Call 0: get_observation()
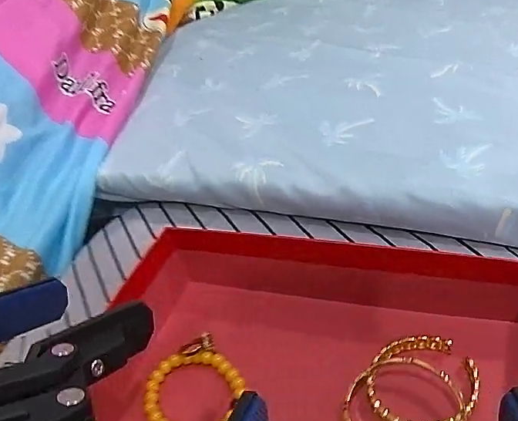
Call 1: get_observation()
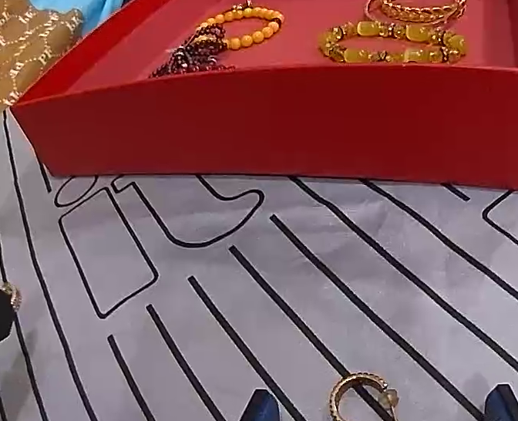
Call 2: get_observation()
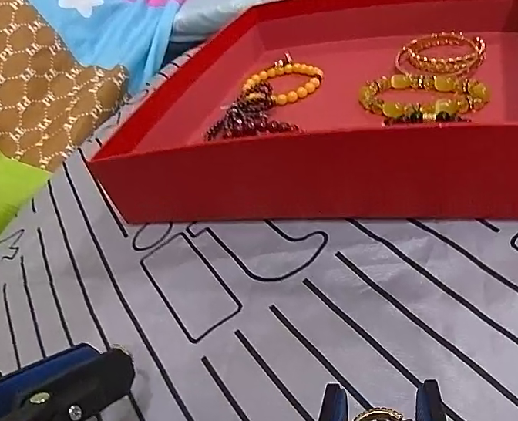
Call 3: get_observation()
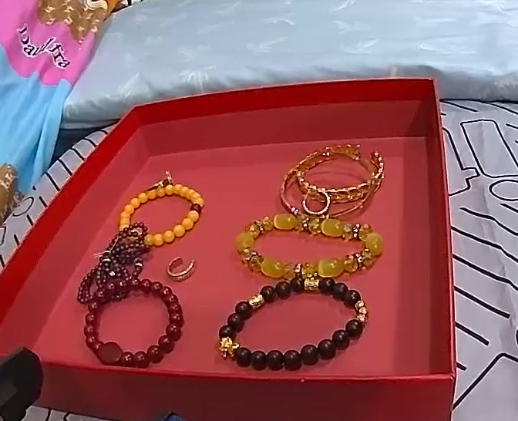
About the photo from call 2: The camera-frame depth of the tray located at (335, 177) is 206 millimeters.
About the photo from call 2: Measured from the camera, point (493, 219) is 191 millimeters away.
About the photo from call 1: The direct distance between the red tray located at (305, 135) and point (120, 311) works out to 92 millimeters.
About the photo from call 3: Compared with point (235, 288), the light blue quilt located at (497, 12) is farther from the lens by 207 millimeters.
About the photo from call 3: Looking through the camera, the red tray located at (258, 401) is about 160 millimeters away.
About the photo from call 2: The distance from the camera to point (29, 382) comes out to 155 millimeters.
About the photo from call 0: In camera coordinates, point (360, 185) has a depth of 312 millimeters.
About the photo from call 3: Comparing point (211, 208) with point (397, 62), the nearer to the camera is point (211, 208).
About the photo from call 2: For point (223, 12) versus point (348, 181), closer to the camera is point (348, 181).
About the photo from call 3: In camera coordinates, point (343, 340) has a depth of 205 millimeters.
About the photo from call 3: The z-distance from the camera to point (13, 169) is 445 millimeters.
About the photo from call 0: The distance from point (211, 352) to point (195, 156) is 176 millimeters.
